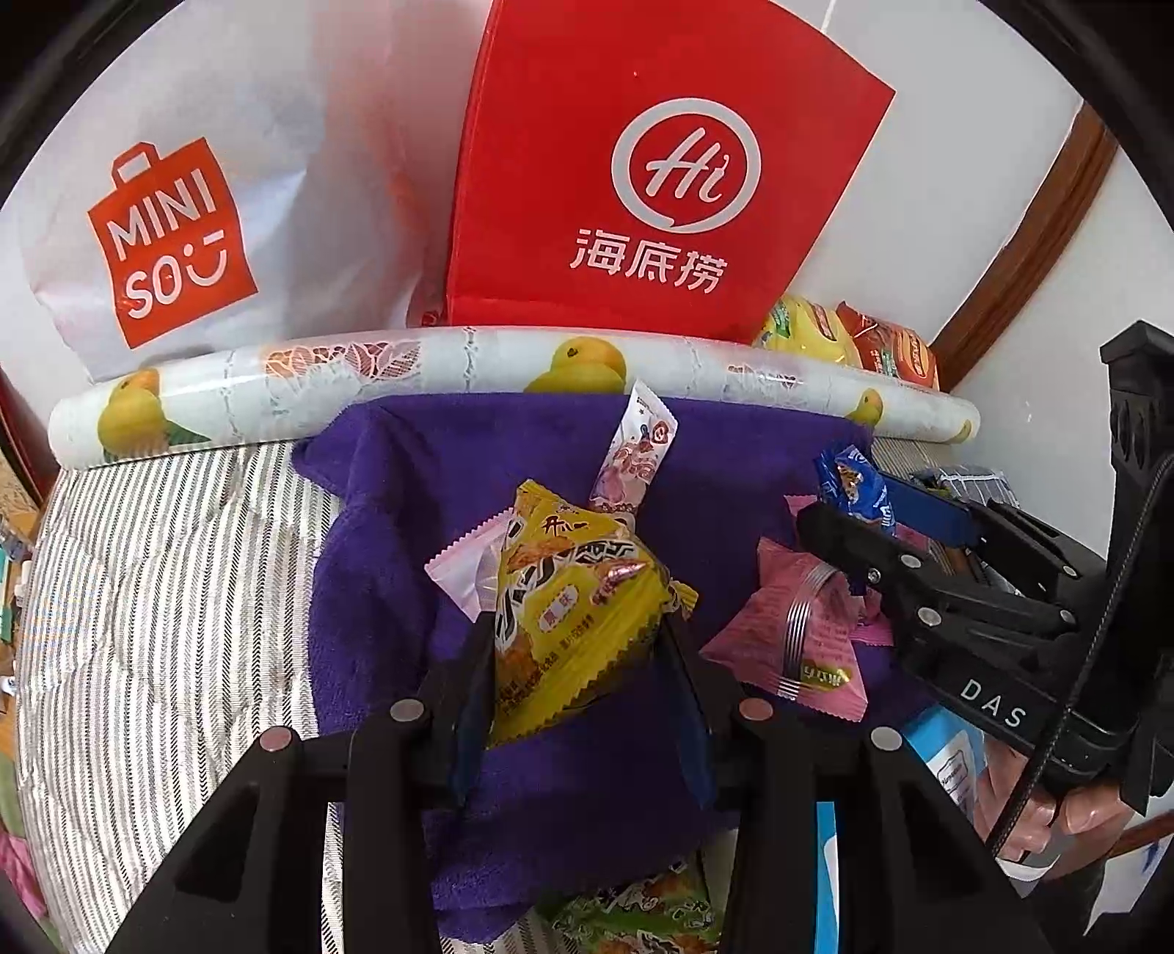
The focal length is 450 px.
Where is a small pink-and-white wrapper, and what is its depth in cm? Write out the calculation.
Location: (646, 432)
Opposite edges: (611, 445), (659, 465)
Apparent span = sqrt((659 - 611)^2 + (465 - 445)^2) = 52 px
True span ≈ 2.6 cm
Distance from the camera = focal length * true span / apparent span = 450 * 2.6 / 52 = 22.5 cm
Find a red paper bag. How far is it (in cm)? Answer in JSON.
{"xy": [658, 160], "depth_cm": 17.5}
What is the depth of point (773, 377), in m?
0.259
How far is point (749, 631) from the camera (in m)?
0.176
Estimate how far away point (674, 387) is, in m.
0.241
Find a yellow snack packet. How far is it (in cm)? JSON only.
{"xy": [585, 594], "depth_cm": 9.9}
